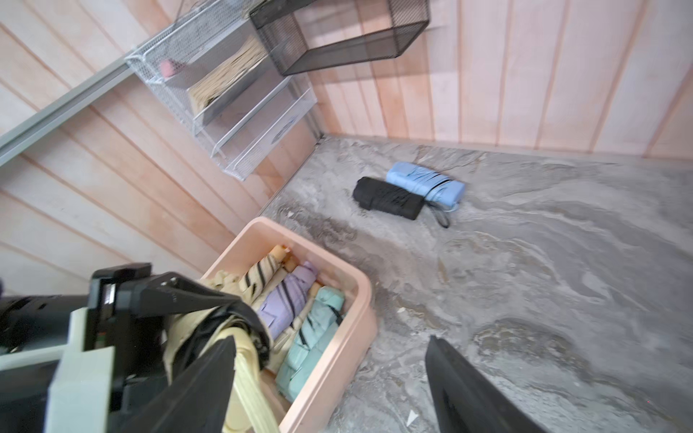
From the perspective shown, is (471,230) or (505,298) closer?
(505,298)

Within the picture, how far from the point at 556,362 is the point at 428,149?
0.450 m

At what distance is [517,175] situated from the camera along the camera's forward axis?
0.463 meters

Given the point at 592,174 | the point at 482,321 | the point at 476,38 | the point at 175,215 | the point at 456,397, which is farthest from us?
the point at 175,215

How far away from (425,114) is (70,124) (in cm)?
77.2

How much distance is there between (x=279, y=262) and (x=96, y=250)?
0.426 meters

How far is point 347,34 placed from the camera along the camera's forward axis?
60.0cm

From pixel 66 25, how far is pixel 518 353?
2.950 feet

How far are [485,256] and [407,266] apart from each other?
128mm

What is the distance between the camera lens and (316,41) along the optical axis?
0.673m

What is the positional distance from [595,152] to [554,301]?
0.305 metres

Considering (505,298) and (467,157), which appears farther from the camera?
(467,157)

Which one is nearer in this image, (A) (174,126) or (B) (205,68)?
(B) (205,68)

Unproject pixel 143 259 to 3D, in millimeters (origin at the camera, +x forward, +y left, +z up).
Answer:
(617, 480, -109)

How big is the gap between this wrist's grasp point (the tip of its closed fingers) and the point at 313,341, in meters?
0.328

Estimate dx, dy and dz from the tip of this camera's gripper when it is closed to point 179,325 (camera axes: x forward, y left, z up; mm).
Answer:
(81, 112, -26)

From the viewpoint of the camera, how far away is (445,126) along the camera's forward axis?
1.987ft

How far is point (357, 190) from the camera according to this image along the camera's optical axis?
0.578 metres

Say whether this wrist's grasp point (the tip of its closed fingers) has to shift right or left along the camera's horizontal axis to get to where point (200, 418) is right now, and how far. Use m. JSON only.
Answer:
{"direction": "left", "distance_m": 0.041}

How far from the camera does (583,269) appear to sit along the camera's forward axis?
1.110 feet

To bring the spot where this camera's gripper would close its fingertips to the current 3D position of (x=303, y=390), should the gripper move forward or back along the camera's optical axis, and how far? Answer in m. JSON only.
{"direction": "forward", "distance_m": 0.166}

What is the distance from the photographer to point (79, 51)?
0.468m

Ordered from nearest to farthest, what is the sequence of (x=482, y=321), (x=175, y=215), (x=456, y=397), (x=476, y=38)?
1. (x=456, y=397)
2. (x=482, y=321)
3. (x=476, y=38)
4. (x=175, y=215)

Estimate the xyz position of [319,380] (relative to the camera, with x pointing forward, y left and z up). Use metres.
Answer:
(0.263, 0.014, -0.169)

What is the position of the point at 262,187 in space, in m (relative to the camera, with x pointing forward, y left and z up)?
(0.780, 0.227, 0.078)

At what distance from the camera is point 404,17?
0.497 m

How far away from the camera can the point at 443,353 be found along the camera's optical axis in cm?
8.3
